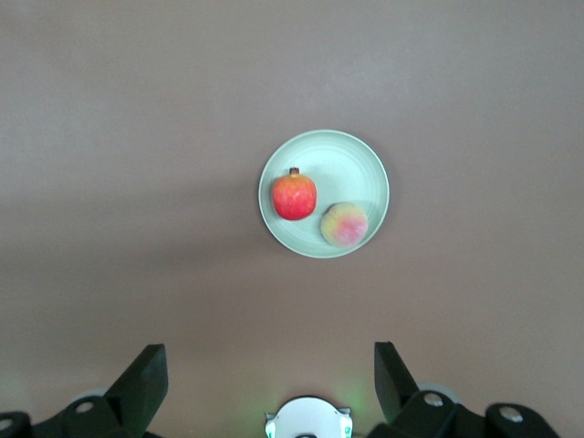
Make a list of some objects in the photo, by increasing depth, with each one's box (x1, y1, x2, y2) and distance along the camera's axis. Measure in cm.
- peach: [320, 203, 369, 248]; 57.9 cm
- light green plate: [258, 130, 390, 258]; 61.7 cm

